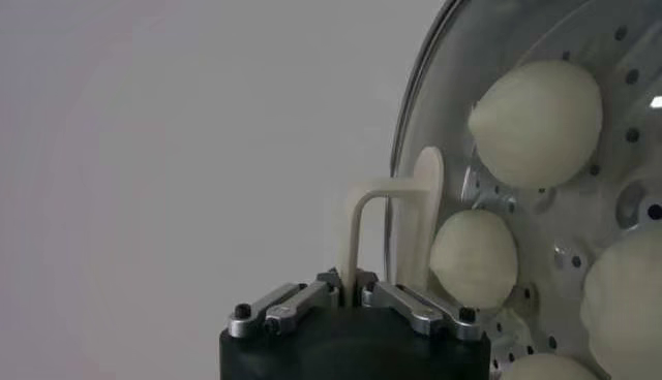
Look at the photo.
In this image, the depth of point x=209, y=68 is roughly eighteen inches.
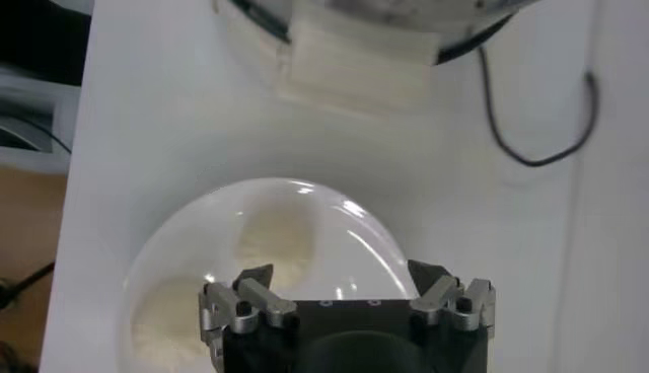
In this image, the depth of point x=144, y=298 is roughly thirteen inches.
